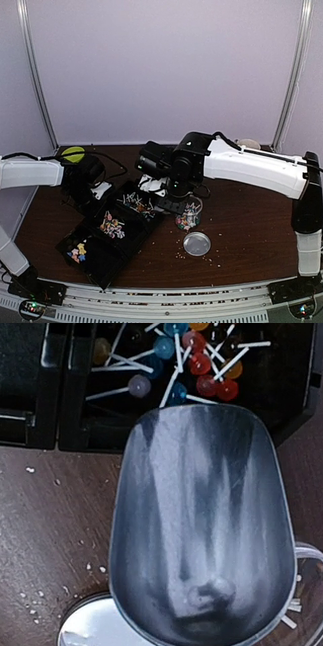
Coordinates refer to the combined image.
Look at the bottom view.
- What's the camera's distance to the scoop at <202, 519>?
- The scoop at <202, 519> sits about 4.6 inches away.
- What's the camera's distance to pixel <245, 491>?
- Pixel <245, 491> sits about 4.7 inches away.
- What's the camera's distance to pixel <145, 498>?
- Pixel <145, 498> sits about 4.7 inches away.
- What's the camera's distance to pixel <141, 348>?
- Pixel <141, 348> sits about 7.7 inches away.
